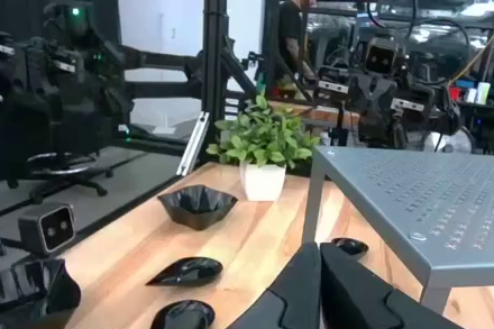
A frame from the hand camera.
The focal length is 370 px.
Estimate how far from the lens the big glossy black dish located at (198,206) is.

Close to 53.3cm.

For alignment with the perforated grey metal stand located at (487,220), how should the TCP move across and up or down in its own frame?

The alignment correction needed for the perforated grey metal stand located at (487,220) in the end effector's frame is 11.0cm right and 3.4cm down.

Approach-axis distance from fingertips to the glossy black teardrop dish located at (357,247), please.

I'd say 33.9cm.

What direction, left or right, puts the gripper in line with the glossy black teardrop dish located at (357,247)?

For the glossy black teardrop dish located at (357,247), it's right.

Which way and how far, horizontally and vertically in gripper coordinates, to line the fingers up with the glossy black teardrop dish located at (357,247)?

The alignment correction needed for the glossy black teardrop dish located at (357,247) in the gripper frame is 7.6cm right and 17.2cm down.

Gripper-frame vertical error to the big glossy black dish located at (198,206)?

The gripper's vertical error to the big glossy black dish located at (198,206), expressed in its own frame, is 13.6cm down.

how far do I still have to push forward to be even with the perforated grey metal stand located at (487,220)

11.1cm.

